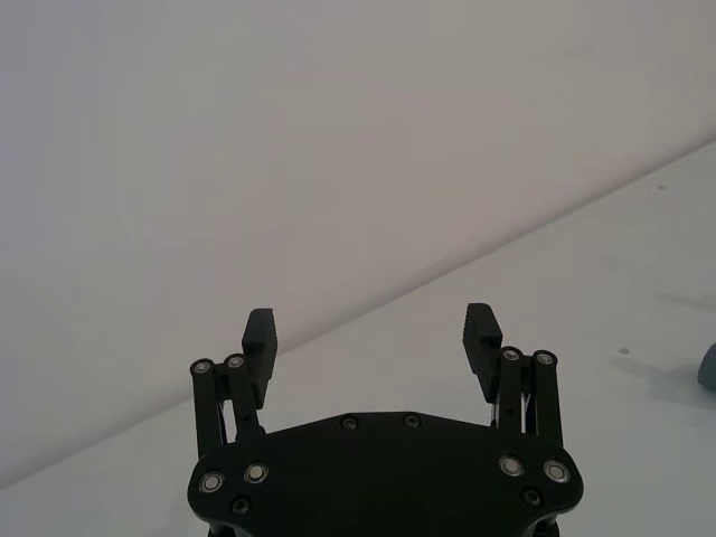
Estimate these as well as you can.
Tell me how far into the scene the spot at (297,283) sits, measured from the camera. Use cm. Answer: ~44.1 centimetres
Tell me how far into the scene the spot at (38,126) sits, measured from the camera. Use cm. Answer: ~29.9 centimetres
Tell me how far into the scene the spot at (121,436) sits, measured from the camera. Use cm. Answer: ~34.7 centimetres
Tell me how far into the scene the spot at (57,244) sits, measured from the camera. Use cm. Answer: ~32.9 centimetres
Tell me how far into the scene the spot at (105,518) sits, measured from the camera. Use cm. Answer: ~28.4 centimetres
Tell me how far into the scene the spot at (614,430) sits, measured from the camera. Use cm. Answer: ~26.7 centimetres
